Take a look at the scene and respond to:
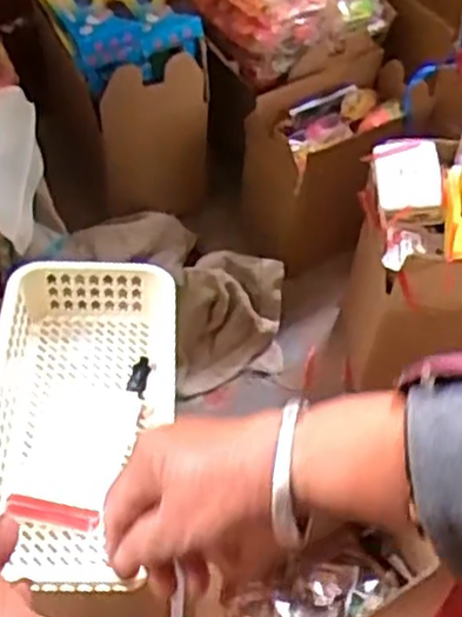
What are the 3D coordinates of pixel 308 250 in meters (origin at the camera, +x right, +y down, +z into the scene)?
(0.090, -0.067, 0.980)

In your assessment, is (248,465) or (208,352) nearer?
(248,465)

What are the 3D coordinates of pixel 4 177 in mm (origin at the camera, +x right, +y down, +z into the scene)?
(-193, -111, 713)

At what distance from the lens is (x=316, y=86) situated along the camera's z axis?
97.5cm

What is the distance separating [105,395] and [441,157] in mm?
404

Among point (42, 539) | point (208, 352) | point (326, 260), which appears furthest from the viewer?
point (326, 260)

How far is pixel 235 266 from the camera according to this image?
3.022ft

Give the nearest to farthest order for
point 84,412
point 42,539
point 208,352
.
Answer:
point 42,539 → point 84,412 → point 208,352

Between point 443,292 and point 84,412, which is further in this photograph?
point 443,292

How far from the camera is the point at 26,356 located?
2.182 feet

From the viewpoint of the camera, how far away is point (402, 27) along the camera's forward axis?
100.7 centimetres

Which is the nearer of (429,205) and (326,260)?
(429,205)

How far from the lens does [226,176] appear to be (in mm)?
1043

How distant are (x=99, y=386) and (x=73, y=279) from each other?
0.093 m

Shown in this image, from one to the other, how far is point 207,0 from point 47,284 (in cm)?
47.4

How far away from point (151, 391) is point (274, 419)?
0.277 m

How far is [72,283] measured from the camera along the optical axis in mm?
681

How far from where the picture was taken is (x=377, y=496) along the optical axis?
34.5 cm

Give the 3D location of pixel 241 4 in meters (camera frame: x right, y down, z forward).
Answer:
(0.012, -0.342, 0.959)

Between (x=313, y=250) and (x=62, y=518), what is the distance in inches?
20.35

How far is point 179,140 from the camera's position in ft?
3.233

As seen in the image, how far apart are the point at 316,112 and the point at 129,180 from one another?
0.771ft

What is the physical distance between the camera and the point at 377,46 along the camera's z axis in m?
1.023
